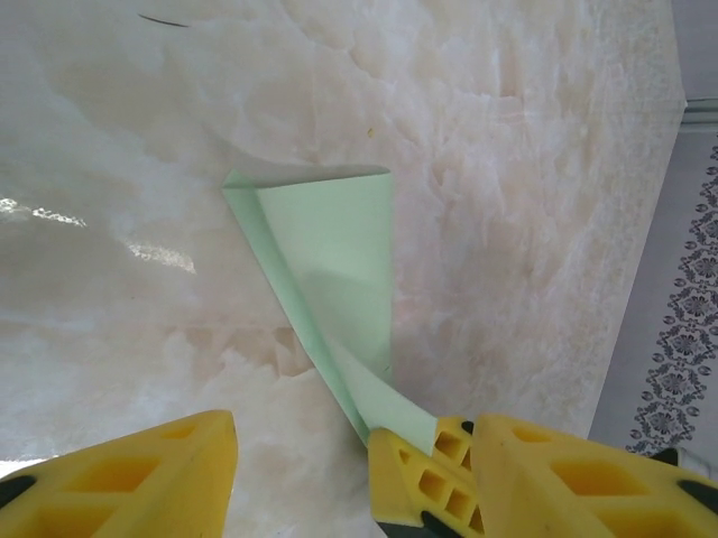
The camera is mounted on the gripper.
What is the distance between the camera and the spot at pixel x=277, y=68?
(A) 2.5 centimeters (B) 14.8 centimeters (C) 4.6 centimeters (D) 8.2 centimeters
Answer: (B)
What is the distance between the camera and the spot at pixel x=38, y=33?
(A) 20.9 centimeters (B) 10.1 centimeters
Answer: (B)
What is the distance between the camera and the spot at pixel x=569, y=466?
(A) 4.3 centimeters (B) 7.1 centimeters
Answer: (B)
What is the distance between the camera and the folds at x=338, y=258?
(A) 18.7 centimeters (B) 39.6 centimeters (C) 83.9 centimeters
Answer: (A)
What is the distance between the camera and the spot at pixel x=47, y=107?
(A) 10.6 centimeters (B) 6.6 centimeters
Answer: (A)
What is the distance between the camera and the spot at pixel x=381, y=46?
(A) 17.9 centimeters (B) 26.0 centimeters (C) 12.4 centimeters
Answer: (A)
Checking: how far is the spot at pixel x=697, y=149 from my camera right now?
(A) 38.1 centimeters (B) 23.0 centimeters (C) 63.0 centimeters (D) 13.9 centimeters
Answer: (C)
